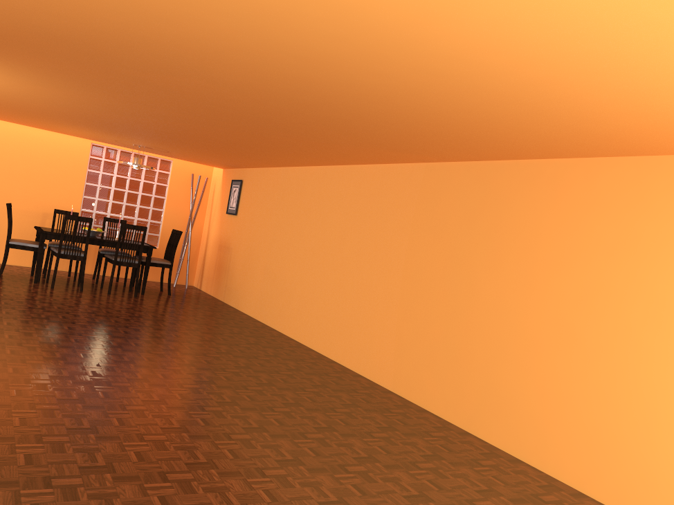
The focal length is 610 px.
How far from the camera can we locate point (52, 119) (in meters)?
6.07

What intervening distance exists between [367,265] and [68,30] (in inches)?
118

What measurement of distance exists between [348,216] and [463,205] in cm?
149

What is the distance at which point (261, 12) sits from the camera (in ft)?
6.45

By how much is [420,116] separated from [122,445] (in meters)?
2.06

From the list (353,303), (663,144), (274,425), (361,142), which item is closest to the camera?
(663,144)

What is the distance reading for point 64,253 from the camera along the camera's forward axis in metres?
6.51

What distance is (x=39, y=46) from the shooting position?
2996 mm

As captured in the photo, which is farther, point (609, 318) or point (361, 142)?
point (361, 142)

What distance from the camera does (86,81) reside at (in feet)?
12.1

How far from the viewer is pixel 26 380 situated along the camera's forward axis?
10.8ft

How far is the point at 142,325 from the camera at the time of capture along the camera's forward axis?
17.5 ft

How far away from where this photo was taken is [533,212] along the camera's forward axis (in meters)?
3.62

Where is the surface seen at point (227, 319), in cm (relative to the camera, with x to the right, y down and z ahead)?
(-116, 71, 648)

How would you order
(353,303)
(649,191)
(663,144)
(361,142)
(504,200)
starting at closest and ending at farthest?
(663,144) < (649,191) < (504,200) < (361,142) < (353,303)

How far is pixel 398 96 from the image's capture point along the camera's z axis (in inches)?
108

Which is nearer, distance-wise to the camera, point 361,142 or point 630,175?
point 630,175

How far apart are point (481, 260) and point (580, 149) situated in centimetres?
100

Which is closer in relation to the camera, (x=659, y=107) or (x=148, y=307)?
(x=659, y=107)

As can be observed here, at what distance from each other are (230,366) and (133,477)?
2.05 metres

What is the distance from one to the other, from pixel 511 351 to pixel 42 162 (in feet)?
21.4

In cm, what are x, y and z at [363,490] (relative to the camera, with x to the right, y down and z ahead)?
(11, 102, 262)

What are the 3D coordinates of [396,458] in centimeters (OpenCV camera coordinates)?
(30, 104, 310)
